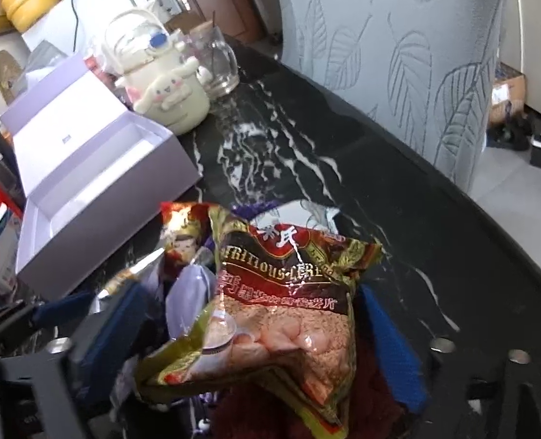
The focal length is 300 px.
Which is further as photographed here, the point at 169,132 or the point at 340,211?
the point at 169,132

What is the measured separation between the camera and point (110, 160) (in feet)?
1.41

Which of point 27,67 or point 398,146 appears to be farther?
point 27,67

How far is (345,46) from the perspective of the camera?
0.39m

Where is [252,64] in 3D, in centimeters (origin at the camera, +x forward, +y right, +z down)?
(51.5, -3.2, -29.3)

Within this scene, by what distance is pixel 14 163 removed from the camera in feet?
1.40

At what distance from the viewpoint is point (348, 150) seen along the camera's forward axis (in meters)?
0.25

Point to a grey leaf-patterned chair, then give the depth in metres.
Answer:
(399,26), 0.281 metres

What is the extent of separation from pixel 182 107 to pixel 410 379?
0.38 m

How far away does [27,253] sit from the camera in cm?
26.1

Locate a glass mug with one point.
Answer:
[219, 65]

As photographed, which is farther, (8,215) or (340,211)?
(8,215)

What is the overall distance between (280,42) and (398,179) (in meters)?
3.56

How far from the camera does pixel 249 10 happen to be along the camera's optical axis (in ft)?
10.61

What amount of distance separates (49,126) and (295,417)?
1.920 feet

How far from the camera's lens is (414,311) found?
0.476 feet

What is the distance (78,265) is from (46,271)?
0.04 metres

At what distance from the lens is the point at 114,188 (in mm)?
252

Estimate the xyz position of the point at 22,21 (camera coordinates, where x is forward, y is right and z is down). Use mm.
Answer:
(643, -926, -731)
